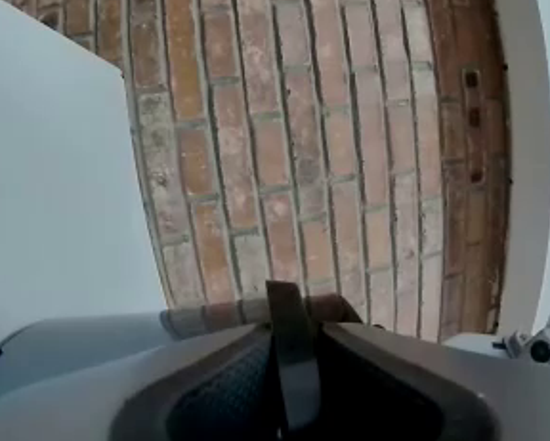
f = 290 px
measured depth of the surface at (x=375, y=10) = 39.2 cm
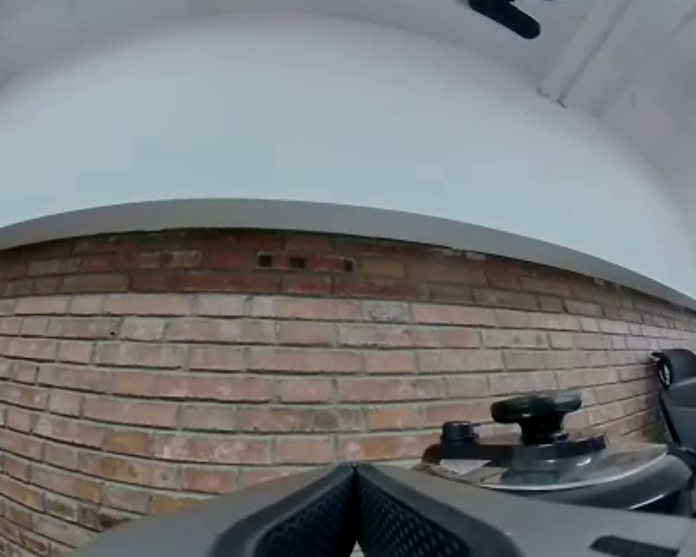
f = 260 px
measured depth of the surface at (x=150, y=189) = 48.2 cm
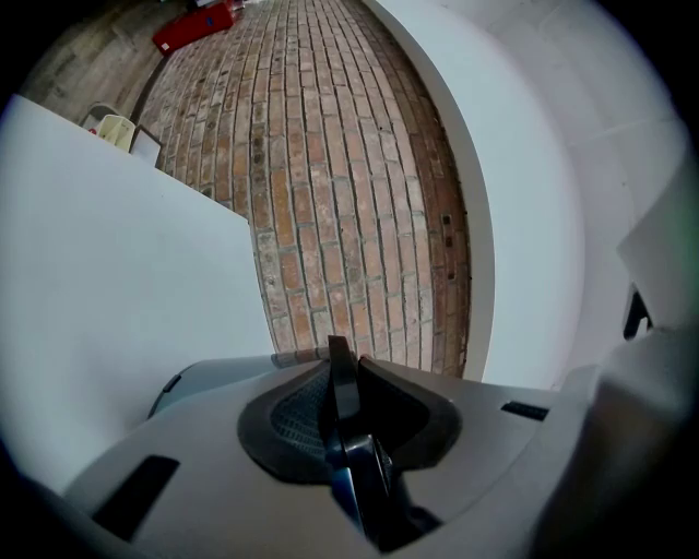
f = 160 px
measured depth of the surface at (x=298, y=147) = 40.0 cm
